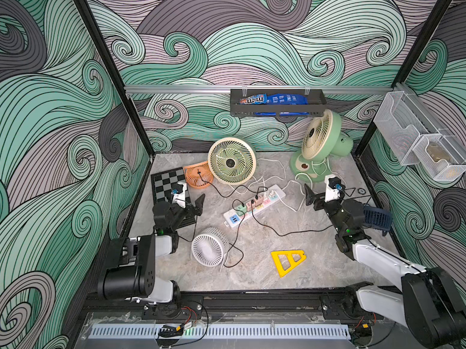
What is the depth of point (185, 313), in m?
0.732
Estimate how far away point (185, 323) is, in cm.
71.7
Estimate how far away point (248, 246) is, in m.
0.891
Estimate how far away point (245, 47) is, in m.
0.858
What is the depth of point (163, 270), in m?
0.832
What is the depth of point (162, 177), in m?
1.077
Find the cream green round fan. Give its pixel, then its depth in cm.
(232, 161), 100.3 cm
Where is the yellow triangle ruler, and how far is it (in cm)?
(293, 264), 83.5 cm
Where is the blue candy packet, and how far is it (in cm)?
(278, 98), 93.4 cm
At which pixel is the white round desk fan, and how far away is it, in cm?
(208, 249), 78.7 cm
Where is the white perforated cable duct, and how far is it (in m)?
(96, 331), 0.712 m
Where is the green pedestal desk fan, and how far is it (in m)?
(322, 137), 0.885 m
